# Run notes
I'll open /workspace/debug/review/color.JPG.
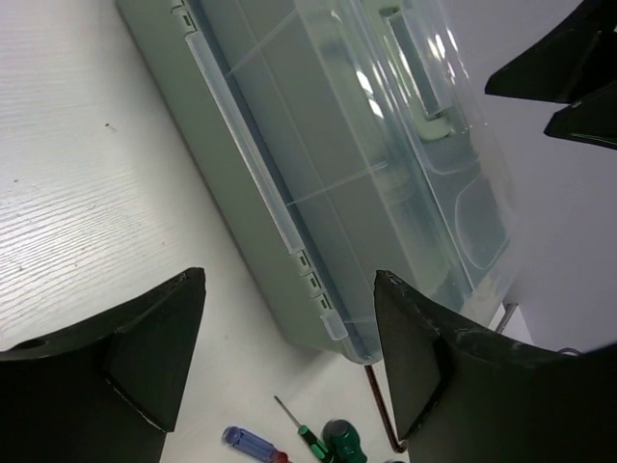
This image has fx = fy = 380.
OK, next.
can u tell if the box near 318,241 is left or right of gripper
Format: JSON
{"estimate": "right"}
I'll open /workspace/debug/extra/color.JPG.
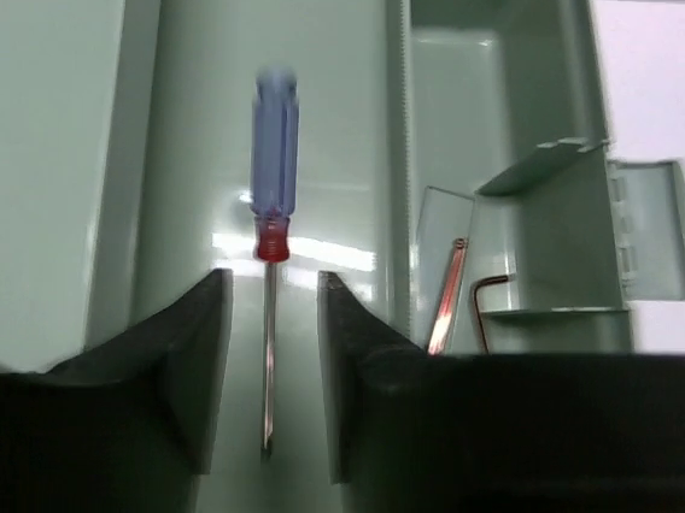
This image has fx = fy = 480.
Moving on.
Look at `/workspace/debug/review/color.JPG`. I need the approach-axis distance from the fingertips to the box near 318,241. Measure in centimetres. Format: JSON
{"estimate_cm": 8.7}
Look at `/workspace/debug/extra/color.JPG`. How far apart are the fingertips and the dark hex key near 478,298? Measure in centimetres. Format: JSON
{"estimate_cm": 27.4}
